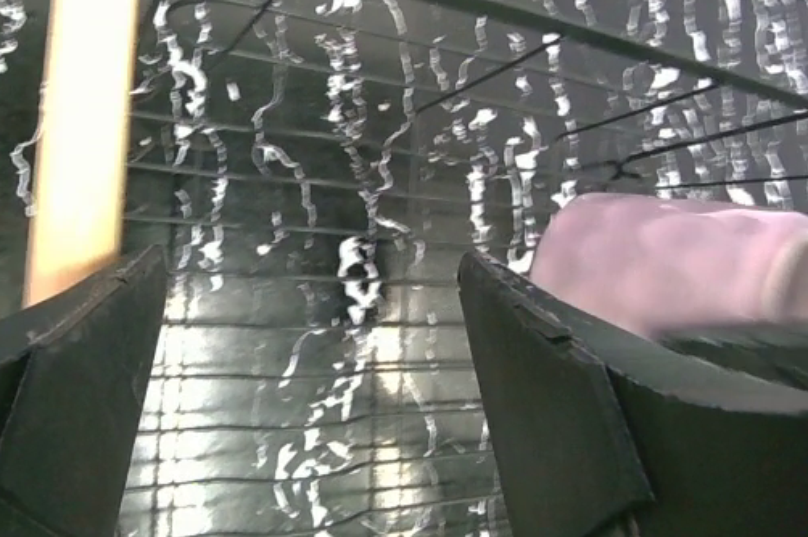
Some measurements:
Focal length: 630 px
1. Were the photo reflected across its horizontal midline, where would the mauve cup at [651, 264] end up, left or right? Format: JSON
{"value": "right"}
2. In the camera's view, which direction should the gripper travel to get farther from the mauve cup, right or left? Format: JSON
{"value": "left"}
